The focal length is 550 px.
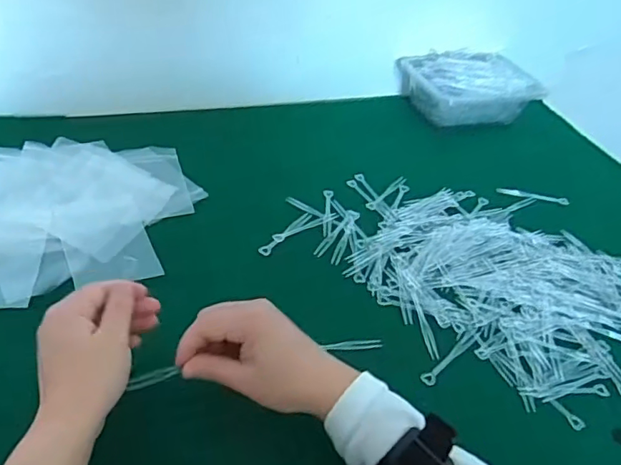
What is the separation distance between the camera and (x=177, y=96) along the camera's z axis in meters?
0.965

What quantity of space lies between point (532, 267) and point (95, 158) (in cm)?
48.2

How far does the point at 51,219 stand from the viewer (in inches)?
20.52

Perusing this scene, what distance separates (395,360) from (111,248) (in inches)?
11.32

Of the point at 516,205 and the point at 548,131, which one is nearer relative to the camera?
the point at 516,205

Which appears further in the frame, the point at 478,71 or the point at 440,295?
the point at 478,71

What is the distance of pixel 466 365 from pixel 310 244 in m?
0.192

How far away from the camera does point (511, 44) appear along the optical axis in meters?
1.880

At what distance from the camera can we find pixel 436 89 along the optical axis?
0.750 meters

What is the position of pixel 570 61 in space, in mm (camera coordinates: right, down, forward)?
(763, -501, 1737)

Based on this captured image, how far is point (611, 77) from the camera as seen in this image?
164.3 cm

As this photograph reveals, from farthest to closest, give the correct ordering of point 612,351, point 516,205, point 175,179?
point 516,205 → point 175,179 → point 612,351

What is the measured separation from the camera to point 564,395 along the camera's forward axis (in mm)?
475

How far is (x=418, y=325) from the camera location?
51.2 centimetres

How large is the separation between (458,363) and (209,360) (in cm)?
23.1

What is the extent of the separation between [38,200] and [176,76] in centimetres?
49.2

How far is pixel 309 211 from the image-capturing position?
0.617 metres

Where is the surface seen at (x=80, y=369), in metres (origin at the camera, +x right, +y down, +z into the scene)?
(-0.150, 0.089, 0.339)

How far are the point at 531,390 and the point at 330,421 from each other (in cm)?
20.2

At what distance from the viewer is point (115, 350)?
35.4 cm

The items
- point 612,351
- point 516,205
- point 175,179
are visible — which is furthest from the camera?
point 516,205

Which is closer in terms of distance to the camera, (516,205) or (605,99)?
(516,205)

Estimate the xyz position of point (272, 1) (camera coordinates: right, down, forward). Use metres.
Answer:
(-0.071, -0.410, 1.005)
